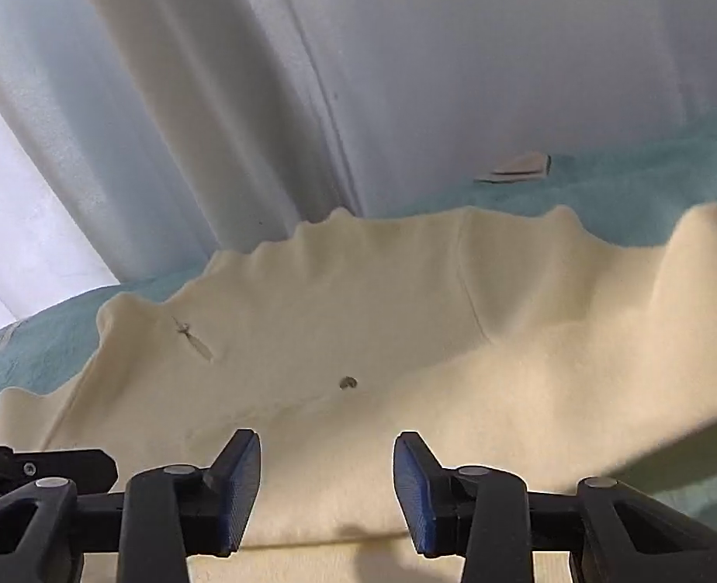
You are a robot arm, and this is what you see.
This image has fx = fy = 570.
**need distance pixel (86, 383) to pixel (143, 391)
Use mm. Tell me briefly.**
The distance from pixel (86, 383) to pixel (143, 391) is 53 millimeters.

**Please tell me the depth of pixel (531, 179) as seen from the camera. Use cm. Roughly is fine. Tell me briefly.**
The distance from the camera to pixel (531, 179) is 48 centimeters.

